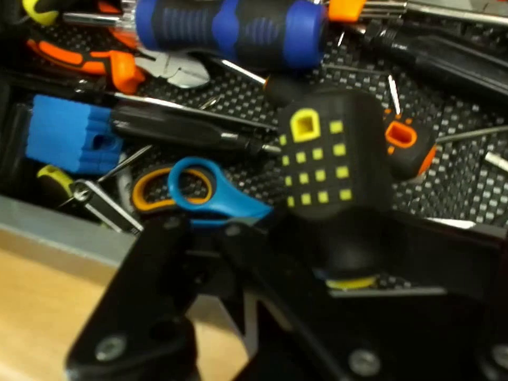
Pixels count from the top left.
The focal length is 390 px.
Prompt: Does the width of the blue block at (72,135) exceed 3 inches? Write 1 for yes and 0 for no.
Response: 0

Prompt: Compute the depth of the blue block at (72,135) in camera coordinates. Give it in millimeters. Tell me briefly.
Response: From where the picture was taken, the blue block at (72,135) is about 276 millimeters away.

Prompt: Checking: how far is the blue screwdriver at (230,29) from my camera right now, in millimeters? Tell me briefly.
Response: Measured from the camera, the blue screwdriver at (230,29) is 222 millimeters away.

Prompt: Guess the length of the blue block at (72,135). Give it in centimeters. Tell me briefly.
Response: The overall length of the blue block at (72,135) works out to 7.1 centimeters.

